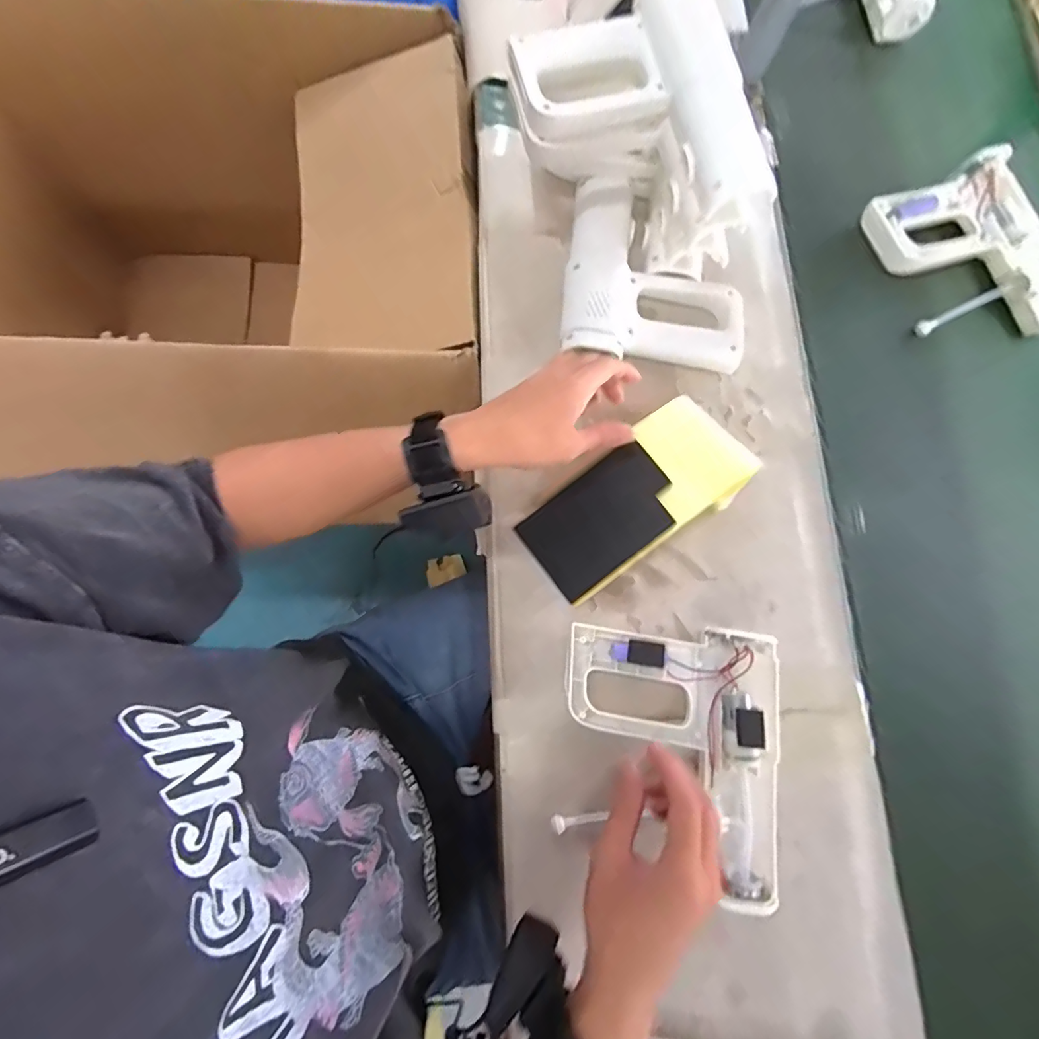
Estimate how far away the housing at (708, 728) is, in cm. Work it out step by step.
Edges: (729, 629), (729, 910)
Real span ≈ 24.0 cm
Apparent span = 910 − 629 = 281 px
Focal length ≈ 490 px
Distance from the camera = focal length × real span / apparent span = 490 × 24.0 / 281 = 41.9 cm
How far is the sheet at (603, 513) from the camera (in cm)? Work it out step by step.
Edges: (542, 568), (664, 473)
Real span ≈ 14.2 cm
Apparent span = √((664 − 542)² + (568 − 473)²) = 155 px
Distance from the camera = focal length × real span / apparent span = 490 × 14.2 / 155 = 44.9 cm
